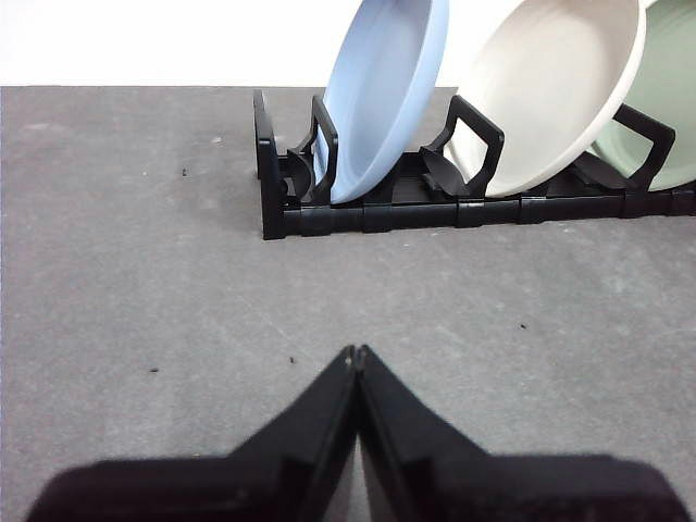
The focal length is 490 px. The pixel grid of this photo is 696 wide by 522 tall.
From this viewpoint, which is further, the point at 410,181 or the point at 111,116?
the point at 111,116

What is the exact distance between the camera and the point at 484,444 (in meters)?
0.24

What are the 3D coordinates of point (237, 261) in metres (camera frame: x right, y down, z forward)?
(-0.083, 0.000, 0.348)

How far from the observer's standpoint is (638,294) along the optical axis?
346 millimetres

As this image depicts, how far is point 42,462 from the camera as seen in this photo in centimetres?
21.8

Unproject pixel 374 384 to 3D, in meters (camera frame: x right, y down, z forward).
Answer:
(0.004, 0.026, 0.105)

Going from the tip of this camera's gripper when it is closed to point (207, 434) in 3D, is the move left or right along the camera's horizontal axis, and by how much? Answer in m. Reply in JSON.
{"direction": "left", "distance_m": 0.070}

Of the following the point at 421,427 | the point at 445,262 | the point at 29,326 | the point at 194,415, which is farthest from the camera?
the point at 445,262

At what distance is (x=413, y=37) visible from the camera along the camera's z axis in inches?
14.79

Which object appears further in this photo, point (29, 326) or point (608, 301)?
point (608, 301)

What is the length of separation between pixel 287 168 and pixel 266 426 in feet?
1.23

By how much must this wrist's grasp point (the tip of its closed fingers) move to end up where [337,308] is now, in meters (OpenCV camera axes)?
(-0.012, 0.003, 0.182)

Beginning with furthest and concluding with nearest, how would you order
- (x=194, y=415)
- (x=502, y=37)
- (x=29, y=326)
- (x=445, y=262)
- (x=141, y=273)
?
(x=502, y=37) → (x=445, y=262) → (x=141, y=273) → (x=29, y=326) → (x=194, y=415)

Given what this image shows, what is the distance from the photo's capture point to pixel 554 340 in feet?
0.99

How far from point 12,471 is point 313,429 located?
0.20 metres

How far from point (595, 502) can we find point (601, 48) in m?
0.41

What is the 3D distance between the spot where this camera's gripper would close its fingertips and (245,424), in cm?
13.1

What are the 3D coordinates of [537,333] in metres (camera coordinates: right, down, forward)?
(0.113, 0.044, 0.308)

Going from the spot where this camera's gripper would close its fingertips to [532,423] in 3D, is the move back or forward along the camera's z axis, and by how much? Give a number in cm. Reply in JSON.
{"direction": "forward", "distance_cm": 12.0}

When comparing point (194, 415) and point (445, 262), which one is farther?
point (445, 262)

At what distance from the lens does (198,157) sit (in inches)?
18.96

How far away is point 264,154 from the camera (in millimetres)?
337

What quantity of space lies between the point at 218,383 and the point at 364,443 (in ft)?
0.56

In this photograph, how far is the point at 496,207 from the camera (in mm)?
410

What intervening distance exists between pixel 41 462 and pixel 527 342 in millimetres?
260

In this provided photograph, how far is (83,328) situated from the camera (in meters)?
0.28

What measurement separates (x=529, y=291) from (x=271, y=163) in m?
0.20
